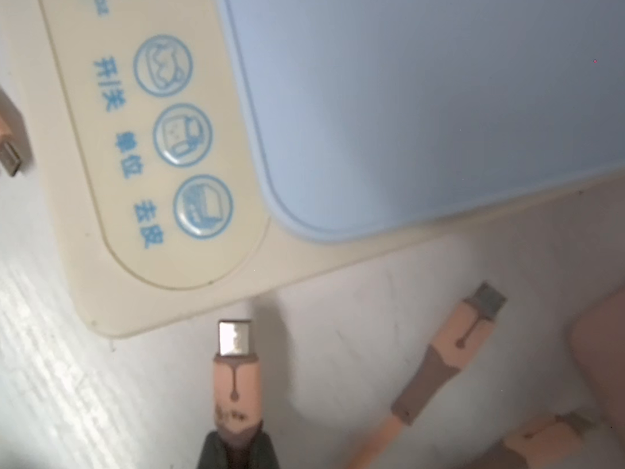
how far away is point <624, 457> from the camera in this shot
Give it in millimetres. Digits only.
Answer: 115
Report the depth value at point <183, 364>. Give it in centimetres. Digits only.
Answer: 9.4
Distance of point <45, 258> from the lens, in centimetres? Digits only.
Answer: 8.8
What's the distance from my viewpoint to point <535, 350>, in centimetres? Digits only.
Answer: 11.1
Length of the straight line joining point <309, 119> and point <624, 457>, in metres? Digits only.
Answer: 0.113
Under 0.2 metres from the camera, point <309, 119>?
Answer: yes
